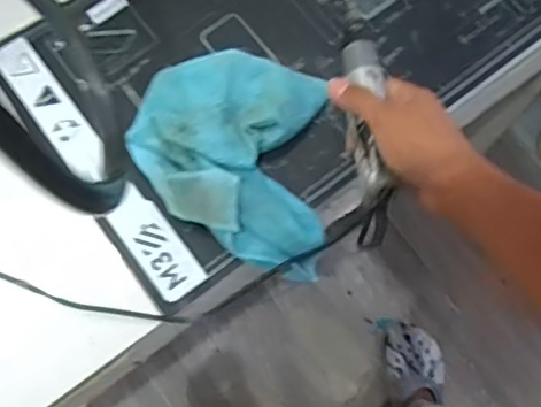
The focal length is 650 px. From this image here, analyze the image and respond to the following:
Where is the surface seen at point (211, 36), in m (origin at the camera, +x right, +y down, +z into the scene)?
(-0.060, -0.169, 0.659)

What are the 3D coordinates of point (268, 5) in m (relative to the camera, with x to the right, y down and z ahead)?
(-0.003, -0.202, 0.667)

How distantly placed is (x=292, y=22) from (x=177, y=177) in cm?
21.1

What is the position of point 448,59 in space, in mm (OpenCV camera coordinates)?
(177, -143, 655)

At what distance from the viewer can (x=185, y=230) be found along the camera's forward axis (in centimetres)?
60.7

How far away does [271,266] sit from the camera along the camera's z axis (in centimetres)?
60.6

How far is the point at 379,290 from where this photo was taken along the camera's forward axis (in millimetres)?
1361

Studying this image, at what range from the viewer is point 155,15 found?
26.24 inches

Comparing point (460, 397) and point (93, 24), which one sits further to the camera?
point (460, 397)

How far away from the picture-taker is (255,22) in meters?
0.663

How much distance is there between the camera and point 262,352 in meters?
1.336

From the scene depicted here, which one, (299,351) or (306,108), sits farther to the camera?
(299,351)

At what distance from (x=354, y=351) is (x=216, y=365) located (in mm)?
282

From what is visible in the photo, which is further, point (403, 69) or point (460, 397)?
point (460, 397)

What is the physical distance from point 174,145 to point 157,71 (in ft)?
0.298

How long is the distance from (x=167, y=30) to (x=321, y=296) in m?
0.805

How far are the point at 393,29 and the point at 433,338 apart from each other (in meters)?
0.833

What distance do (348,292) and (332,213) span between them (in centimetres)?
73.6

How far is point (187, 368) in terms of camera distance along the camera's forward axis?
1314 millimetres

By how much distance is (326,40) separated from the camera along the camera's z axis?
2.145 feet

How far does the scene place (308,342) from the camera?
133.9 centimetres
